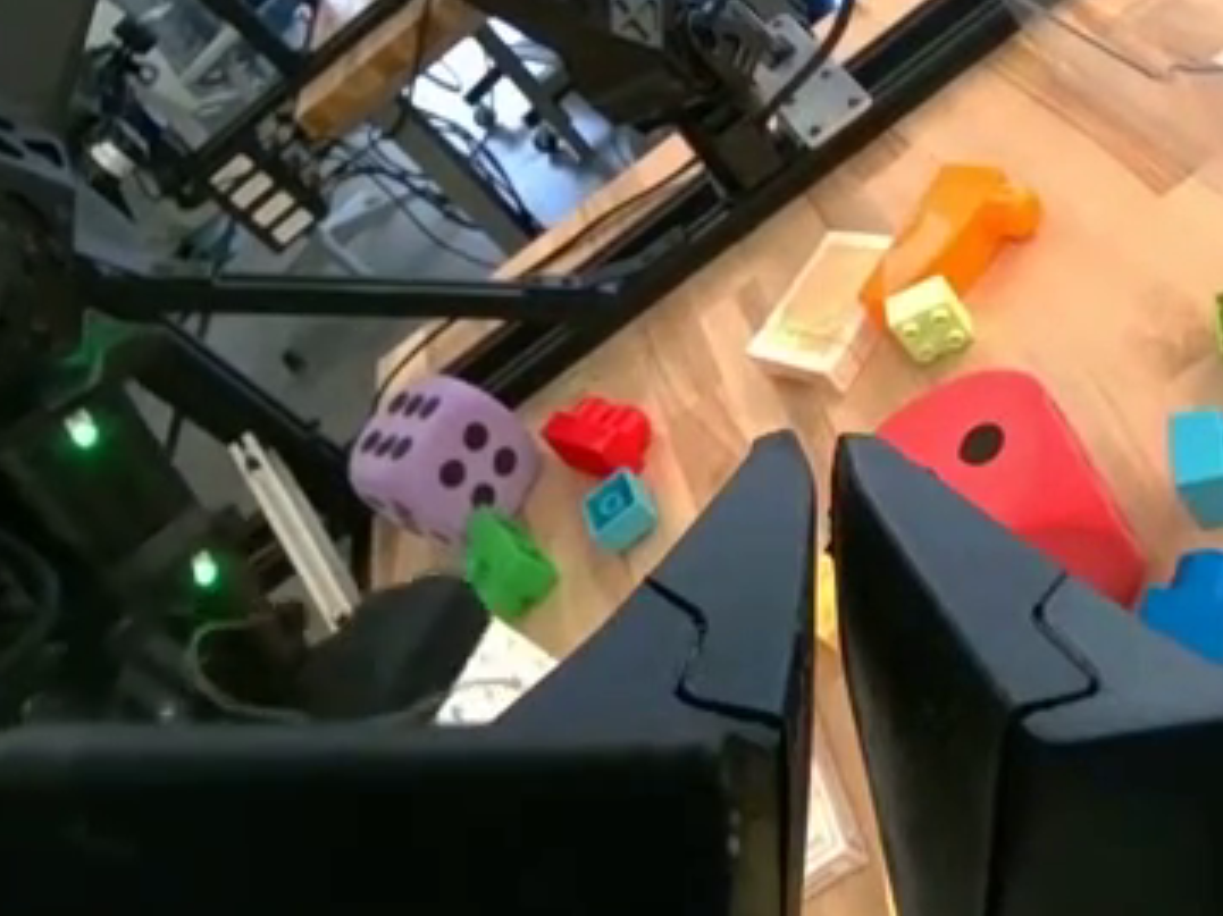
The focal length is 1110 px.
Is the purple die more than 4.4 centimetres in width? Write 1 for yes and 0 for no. 1
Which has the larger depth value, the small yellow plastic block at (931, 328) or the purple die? the purple die
